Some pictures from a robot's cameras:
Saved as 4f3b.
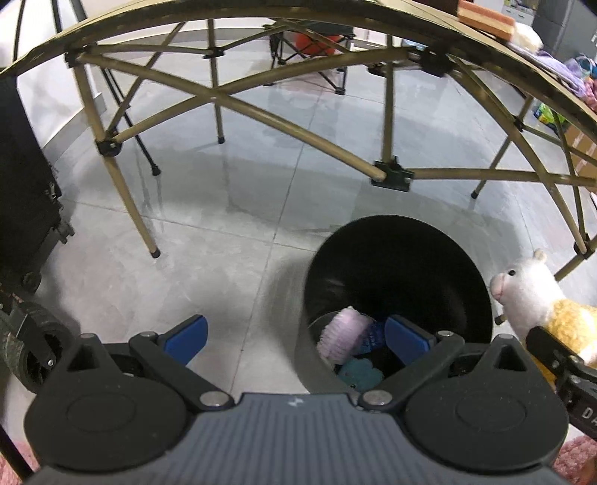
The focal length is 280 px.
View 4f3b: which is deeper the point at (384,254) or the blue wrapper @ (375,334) the blue wrapper @ (375,334)
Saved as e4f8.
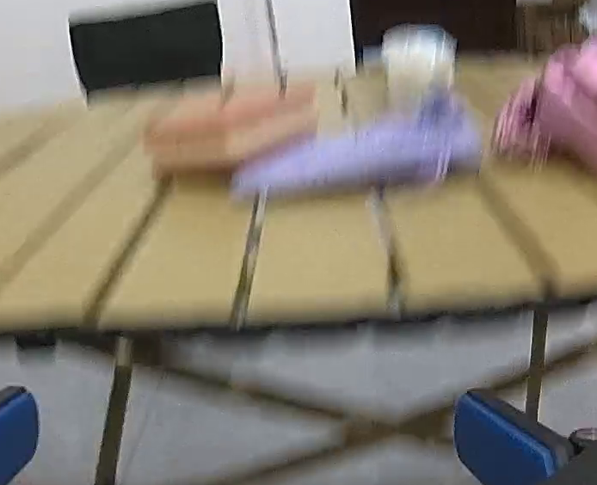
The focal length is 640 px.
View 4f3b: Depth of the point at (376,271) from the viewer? about 0.404 m
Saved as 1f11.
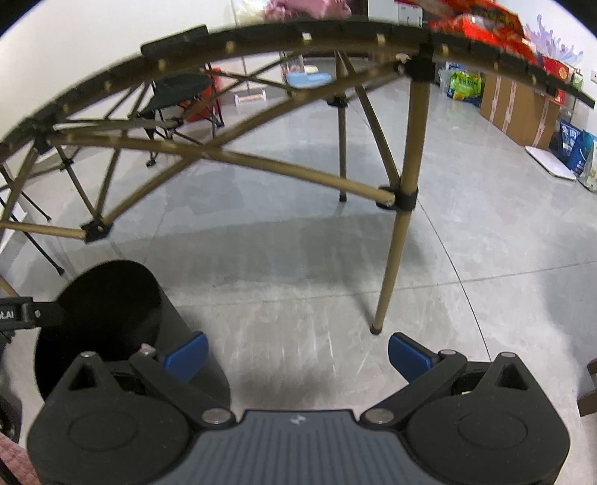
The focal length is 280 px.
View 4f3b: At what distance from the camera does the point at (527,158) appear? about 0.209 m
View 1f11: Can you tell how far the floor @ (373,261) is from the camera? about 0.633 m
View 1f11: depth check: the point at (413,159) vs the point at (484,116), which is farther the point at (484,116)
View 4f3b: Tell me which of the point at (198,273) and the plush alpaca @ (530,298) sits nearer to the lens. the plush alpaca @ (530,298)
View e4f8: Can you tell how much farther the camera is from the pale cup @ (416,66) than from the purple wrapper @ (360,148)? about 0.147 m
